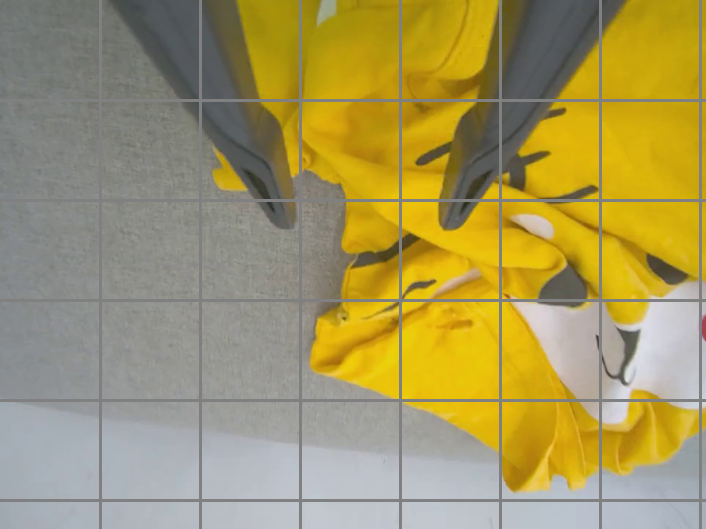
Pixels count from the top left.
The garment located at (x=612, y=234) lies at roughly 5.8 inches from the camera.
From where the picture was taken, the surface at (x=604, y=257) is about 5.7 inches away.
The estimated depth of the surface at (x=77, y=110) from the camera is 6.4 inches.
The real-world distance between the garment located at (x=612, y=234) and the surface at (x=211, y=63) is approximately 6.2 inches.
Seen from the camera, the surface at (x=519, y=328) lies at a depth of 7.7 inches.
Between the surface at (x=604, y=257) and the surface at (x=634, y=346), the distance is 2.3 inches.
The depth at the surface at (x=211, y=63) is 2.5 inches.
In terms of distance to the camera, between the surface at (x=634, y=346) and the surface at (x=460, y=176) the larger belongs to the surface at (x=634, y=346).
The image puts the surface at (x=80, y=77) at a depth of 6.1 inches.
